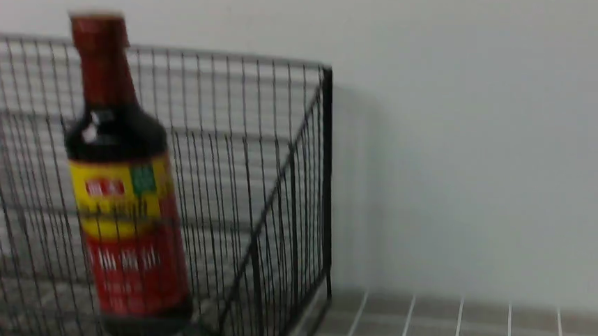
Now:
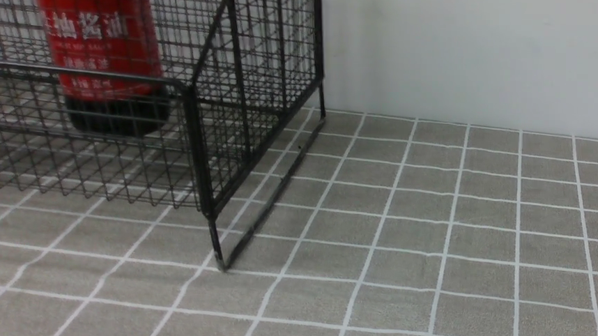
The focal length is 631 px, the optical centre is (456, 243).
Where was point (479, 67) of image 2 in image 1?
[470, 250]
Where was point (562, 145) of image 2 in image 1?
[548, 318]
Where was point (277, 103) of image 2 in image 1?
[290, 300]
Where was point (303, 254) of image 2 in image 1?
out of view
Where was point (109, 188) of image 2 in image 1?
out of view
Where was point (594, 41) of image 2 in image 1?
[572, 229]
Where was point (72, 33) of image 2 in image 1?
[113, 265]
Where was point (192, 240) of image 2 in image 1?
out of view
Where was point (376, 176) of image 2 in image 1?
out of view
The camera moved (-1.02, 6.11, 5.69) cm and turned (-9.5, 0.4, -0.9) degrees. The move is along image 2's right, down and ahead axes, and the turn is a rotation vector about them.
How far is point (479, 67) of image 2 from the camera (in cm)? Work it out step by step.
In image 1: (470, 250)
Lens distortion: small
Corrected for the turn = (470, 250) rotated by (9.5, -0.4, 0.9) degrees = (466, 145)
Parallax in y = 145 - 67 = 78 px
Pixels from centre = 145 - 243 = -98 px
Depth = (focal length * move down - pixels from centre * move ahead) / parallax = (631 * 6.11 - (-98) * 5.69) / 78 = (3855.41 - (-557.62)) / 78 = 4413.03 / 78 = 56.6 cm
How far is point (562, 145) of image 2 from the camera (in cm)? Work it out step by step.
In image 1: (548, 318)
Lens distortion: small
Corrected for the turn = (548, 318) rotated by (9.5, -0.4, 0.9) degrees = (543, 214)
Parallax in y = 214 - 145 = 69 px
Pixels from centre = 214 - 243 = -29 px
Depth = (focal length * move down - pixels from centre * move ahead) / parallax = (631 * 6.11 - (-29) * 5.69) / 69 = (3855.41 - (-165.01)) / 69 = 4020.42 / 69 = 58.3 cm
